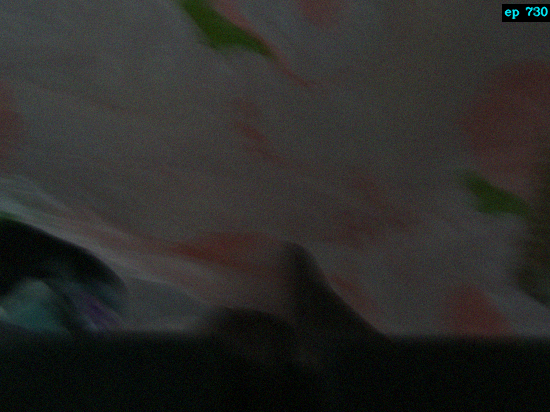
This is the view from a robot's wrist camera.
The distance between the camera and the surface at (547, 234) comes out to 65 millimetres.
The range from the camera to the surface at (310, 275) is 117 millimetres.
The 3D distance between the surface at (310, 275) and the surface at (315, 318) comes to 30 millimetres.
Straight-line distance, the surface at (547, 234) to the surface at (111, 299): 900 millimetres.
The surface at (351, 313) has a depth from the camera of 92 millimetres.
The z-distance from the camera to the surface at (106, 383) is 33 millimetres.
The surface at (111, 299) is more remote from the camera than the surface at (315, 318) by 787 millimetres.
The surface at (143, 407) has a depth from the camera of 31 millimetres.
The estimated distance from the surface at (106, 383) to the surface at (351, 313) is 66 millimetres.
